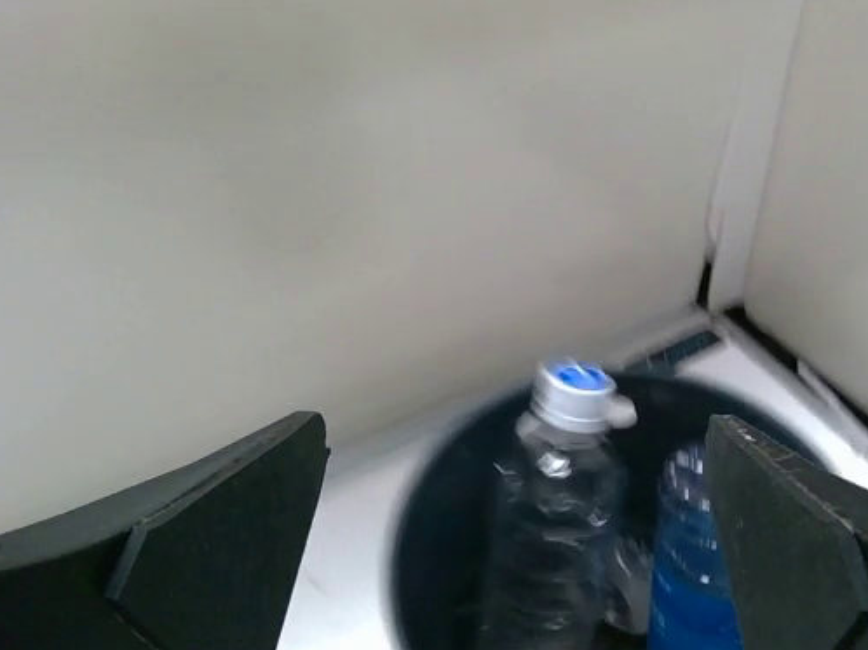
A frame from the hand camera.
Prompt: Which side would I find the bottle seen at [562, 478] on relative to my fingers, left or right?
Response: right

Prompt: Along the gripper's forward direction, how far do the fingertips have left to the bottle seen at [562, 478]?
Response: 81 mm

